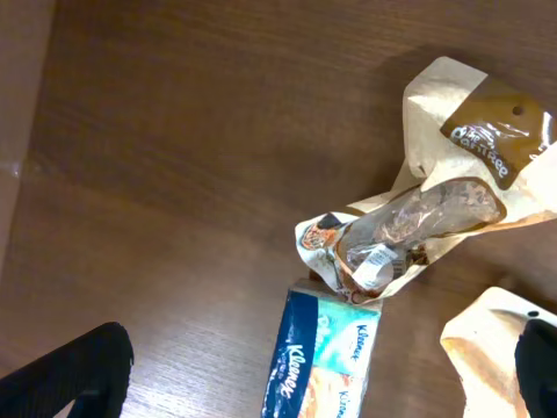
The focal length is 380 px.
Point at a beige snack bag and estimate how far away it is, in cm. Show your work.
Pixel: (498, 173)
Endpoints: (346, 297), (538, 105)
Apparent size = sqrt((538 - 346)**2 + (297 - 105)**2) = 272 px
Physical size ~ 19.9 cm
Depth = focal length * physical size / apparent size = 380 * 19.9 / 272 = 27.8 cm
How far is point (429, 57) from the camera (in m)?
0.321
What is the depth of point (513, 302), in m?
0.286
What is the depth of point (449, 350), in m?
0.279
